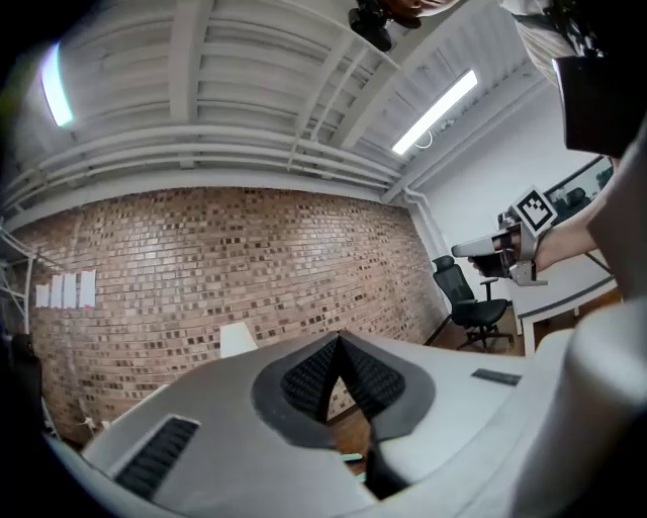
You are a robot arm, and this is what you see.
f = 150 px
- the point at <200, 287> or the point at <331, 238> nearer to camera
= point at <200, 287>
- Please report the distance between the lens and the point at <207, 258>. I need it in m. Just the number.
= 0.96
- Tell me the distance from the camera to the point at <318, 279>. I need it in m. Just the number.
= 1.34
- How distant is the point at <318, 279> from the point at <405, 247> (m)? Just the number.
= 1.55
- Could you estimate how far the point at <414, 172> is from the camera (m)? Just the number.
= 1.80
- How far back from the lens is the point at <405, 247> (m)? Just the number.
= 2.17
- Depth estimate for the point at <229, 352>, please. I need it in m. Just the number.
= 0.62
